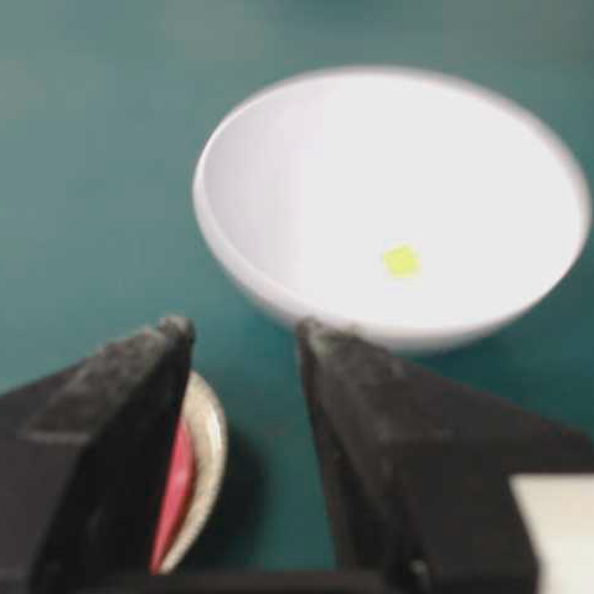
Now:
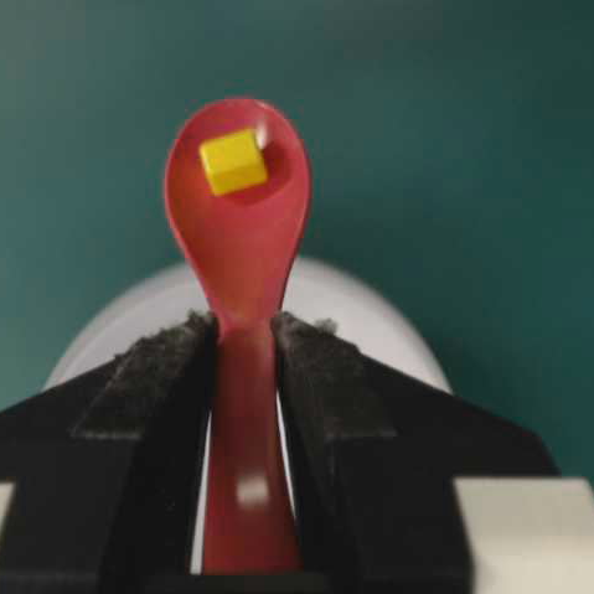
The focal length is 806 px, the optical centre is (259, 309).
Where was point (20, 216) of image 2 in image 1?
[211, 71]
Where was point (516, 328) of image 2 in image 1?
out of view
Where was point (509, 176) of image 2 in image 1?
out of view
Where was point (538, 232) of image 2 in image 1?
out of view
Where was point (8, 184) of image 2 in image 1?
[207, 50]
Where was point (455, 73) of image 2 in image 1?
out of view
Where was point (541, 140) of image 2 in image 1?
out of view
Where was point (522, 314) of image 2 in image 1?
out of view
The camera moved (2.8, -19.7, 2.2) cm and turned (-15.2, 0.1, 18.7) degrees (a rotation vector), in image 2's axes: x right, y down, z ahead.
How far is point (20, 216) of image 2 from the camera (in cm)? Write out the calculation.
Match in image 1: (211, 71)
Lens distortion: small
Corrected for the turn = (211, 71) rotated by (15.2, -0.1, -18.7) degrees = (83, -150)
Disparity in y = -150 - 216 = -366 px
Pixels from centre = -150 - 309 = -459 px
Depth = (focal length * move down - pixels from centre * move ahead) / disparity = (806 * (-19.7) - (-459) * 2.2) / (-366) = (-15878.2 - (-1009.8)) / (-366) = -14868.4 / (-366) = 40.6 cm
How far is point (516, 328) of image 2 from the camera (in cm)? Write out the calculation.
Match in image 1: out of view, so can't triangulate
Depth ≈ 34.5 cm
